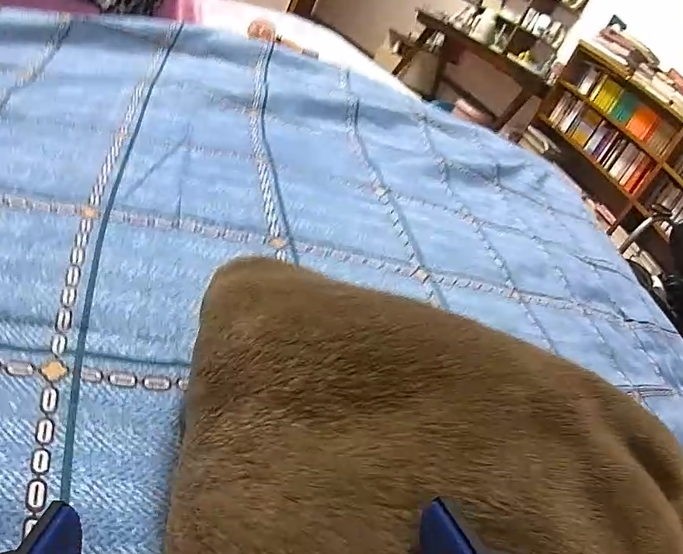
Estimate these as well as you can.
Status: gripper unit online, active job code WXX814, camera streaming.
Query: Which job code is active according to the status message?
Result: The active job code is WXX814.
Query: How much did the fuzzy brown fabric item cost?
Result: I can't tell its price from the photo.
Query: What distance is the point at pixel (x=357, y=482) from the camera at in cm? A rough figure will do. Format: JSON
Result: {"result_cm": 12}
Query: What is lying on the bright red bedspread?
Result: The bedspread is blue; a fuzzy brown cloth.
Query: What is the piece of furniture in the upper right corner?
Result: A bookshelf full of books
